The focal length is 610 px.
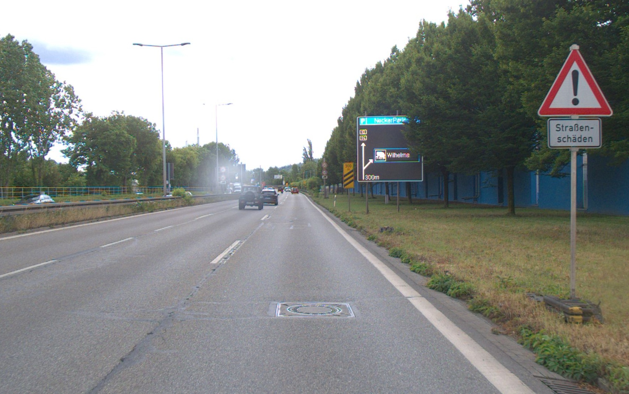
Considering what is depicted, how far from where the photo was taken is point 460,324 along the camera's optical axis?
7096mm

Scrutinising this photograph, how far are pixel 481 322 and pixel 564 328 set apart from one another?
1.19m

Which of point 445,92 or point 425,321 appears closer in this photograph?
point 425,321

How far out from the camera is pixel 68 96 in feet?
254

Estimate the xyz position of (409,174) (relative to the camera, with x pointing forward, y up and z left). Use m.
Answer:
(34.42, 1.21, -5.31)

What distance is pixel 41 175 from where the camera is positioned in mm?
74733

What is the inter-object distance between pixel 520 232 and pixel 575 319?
12.5 m

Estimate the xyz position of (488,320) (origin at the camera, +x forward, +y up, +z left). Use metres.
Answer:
(7.47, -1.42, -2.12)

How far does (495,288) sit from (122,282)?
5.80m

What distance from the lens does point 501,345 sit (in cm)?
621

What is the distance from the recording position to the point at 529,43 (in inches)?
652

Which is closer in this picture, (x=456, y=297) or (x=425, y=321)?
(x=425, y=321)

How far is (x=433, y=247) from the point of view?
14955 millimetres

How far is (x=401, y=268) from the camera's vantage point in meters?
12.0

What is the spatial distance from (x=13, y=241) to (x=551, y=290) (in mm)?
14891

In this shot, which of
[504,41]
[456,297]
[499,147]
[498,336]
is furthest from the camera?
[499,147]

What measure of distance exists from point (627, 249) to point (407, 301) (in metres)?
6.74

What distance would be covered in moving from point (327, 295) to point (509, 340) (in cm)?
307

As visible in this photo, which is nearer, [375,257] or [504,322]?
[504,322]

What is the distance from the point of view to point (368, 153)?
114 ft

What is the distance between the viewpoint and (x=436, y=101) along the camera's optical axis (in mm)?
27057

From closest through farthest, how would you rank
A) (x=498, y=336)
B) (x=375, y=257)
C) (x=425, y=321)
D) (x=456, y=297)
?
1. (x=498, y=336)
2. (x=425, y=321)
3. (x=456, y=297)
4. (x=375, y=257)

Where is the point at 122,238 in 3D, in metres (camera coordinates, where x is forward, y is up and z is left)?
(18.01, -1.17, 5.64)
